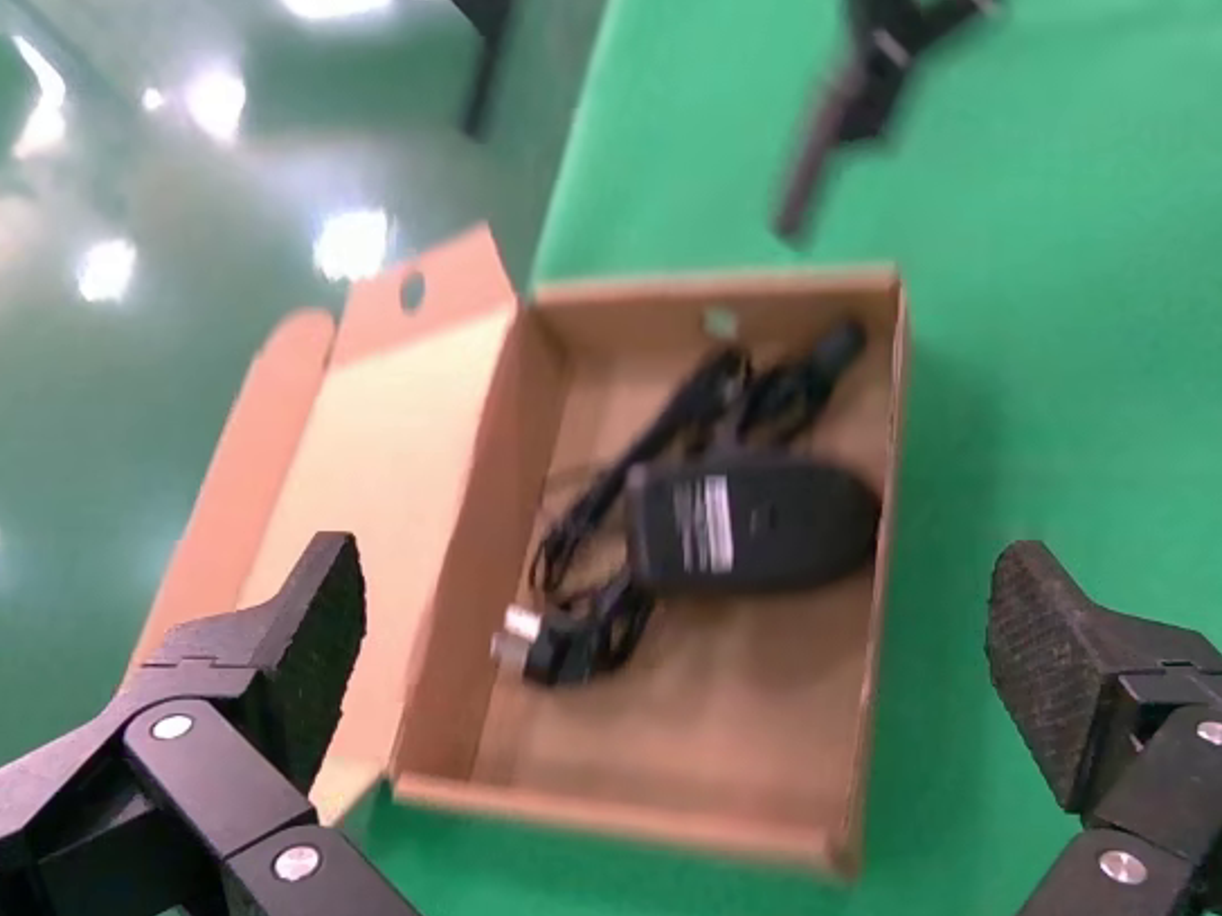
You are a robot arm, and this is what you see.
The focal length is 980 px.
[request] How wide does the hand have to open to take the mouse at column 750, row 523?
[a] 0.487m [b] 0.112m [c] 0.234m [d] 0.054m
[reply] d
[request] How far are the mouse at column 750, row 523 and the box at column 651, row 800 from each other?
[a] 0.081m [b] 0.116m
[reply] b
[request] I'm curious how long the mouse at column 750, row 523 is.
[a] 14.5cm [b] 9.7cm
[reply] b
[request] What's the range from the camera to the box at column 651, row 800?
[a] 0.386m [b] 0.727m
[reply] a
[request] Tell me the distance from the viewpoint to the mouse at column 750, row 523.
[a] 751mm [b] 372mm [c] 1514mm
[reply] b
